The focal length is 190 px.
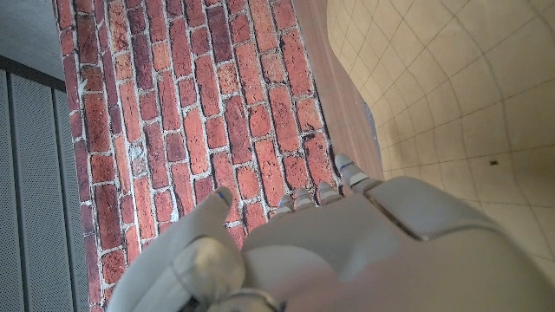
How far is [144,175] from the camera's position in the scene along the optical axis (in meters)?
0.605

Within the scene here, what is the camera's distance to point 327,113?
0.488 m

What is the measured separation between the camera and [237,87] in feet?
1.904

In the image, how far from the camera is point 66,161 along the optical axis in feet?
4.240

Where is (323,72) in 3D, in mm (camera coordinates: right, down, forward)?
(111, -182, 432)

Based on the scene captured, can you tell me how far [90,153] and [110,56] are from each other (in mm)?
311

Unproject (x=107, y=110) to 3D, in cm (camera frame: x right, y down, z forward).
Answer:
(-56.6, -15.7, 65.6)

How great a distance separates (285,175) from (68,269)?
4.915 feet

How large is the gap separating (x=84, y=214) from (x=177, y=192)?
0.314 metres

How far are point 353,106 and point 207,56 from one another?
0.497 meters

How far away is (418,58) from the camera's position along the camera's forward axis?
14.5 centimetres

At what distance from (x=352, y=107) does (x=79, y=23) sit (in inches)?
37.80

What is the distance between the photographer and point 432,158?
0.523 ft

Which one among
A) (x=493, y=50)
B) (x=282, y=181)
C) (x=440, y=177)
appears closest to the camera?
(x=493, y=50)

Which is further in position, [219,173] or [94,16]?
[94,16]

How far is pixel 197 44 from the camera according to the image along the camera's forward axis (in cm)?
61.2

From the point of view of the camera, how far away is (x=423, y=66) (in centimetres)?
14.3

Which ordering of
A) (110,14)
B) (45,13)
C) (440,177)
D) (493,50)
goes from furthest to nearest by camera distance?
(45,13), (110,14), (440,177), (493,50)

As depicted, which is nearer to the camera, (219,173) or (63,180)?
(219,173)

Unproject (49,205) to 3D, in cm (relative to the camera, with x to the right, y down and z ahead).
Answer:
(-132.6, 24.6, 114.4)

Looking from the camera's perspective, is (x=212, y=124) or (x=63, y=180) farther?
(x=63, y=180)

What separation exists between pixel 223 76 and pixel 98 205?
0.545 metres

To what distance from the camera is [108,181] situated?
63.0 centimetres
